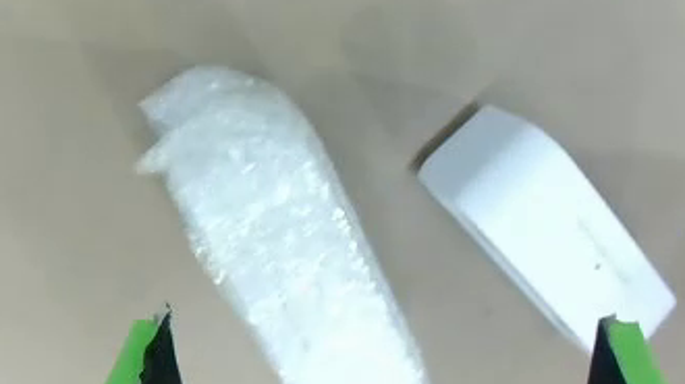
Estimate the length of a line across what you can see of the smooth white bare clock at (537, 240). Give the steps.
True size ≈ 5.2 cm
Edges: (505, 271), (595, 187)
Apparent size = √((595 - 505)² + (271 - 187)²) = 123 px
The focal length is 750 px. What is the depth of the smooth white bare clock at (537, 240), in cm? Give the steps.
Distance = focal length × true size / apparent size = 750 × 5.2 / 123 = 31.7 cm
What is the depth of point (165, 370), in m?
0.129
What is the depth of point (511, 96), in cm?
36.3
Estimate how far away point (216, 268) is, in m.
0.264
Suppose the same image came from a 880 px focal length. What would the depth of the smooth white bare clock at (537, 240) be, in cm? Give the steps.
Distance = focal length × true size / apparent size = 880 × 5.2 / 123 = 37.2 cm
